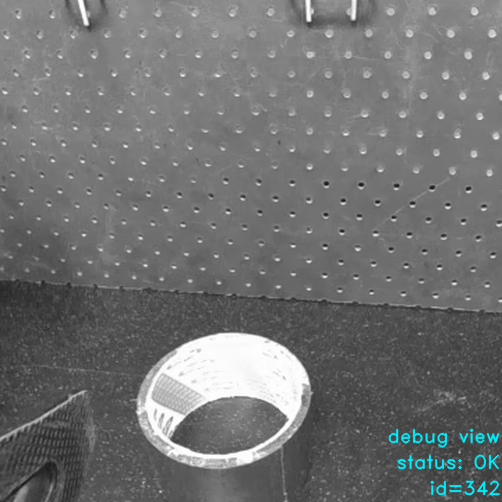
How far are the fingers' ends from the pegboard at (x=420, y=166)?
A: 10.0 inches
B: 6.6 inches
A
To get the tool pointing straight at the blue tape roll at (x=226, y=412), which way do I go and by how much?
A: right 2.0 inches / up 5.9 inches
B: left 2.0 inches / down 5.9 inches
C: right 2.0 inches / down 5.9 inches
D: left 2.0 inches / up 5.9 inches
B
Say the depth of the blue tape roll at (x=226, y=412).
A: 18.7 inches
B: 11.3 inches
B
